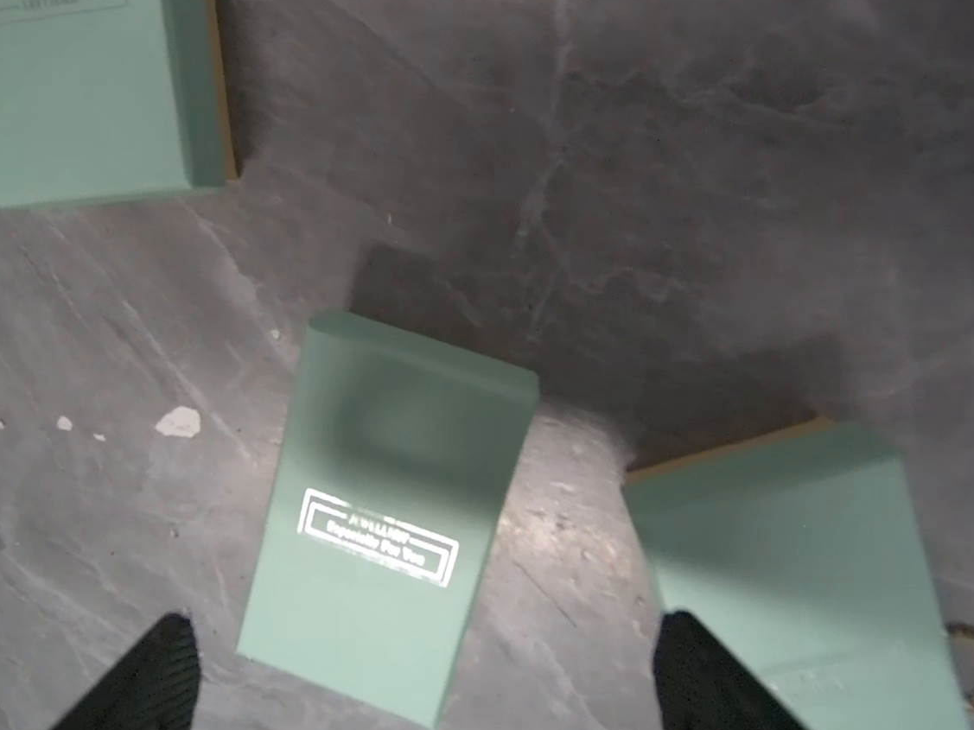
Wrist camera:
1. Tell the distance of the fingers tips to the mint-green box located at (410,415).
approx 4.2cm
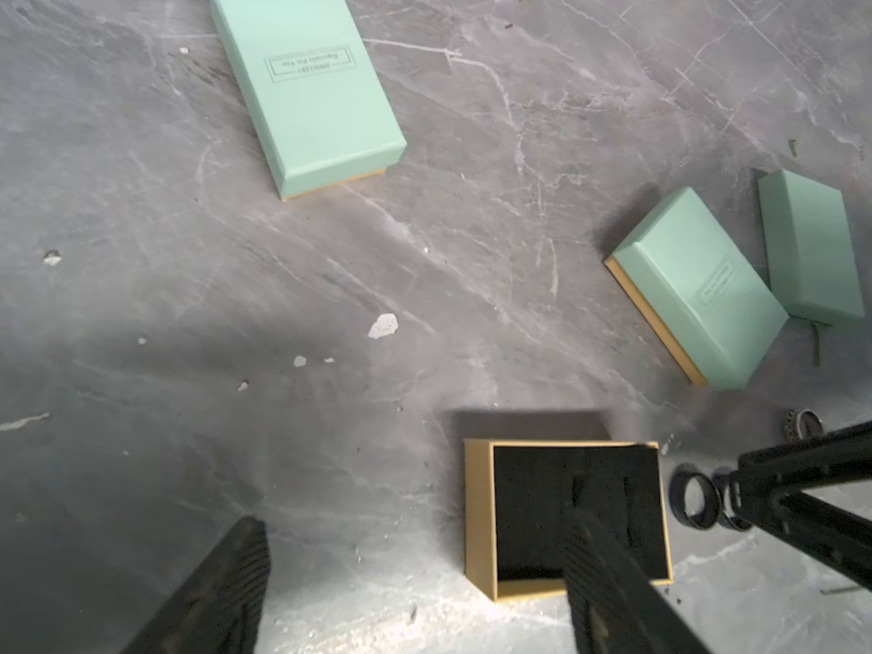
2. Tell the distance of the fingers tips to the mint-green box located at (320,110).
approx 14.1cm
